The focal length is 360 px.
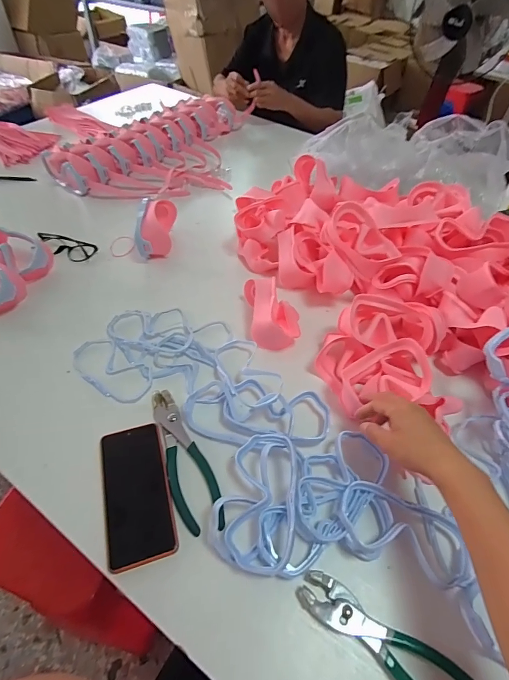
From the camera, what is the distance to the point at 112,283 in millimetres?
706

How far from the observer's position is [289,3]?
1.136 meters

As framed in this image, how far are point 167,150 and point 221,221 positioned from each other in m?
0.299

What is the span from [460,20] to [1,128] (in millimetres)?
1976

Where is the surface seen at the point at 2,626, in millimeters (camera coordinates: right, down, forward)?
(-683, 777, 974)

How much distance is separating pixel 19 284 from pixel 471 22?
2213mm

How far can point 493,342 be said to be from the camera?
1.585 feet

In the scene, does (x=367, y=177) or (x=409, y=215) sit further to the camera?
(x=367, y=177)

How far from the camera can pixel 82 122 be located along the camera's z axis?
1.138 meters

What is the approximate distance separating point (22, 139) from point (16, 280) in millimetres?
636

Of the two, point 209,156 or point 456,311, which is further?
point 209,156

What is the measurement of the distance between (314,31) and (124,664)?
196.5cm

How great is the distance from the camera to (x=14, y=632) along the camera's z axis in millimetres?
975

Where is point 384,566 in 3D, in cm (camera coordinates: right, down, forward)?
(15.1, 26.2, 41.6)

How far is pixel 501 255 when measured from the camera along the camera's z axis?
627 millimetres

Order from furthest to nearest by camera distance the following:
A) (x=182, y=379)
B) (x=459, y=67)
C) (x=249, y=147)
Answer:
(x=459, y=67) > (x=249, y=147) > (x=182, y=379)

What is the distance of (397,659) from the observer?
35.5 centimetres

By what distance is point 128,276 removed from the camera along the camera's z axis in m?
0.721

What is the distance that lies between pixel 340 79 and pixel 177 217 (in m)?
0.938

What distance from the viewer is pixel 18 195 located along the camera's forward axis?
881 millimetres

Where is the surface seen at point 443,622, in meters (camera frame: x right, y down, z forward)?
(0.201, 0.300, 0.381)

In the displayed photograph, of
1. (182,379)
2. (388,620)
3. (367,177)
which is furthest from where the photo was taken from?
(367,177)

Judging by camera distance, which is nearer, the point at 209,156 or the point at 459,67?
the point at 209,156
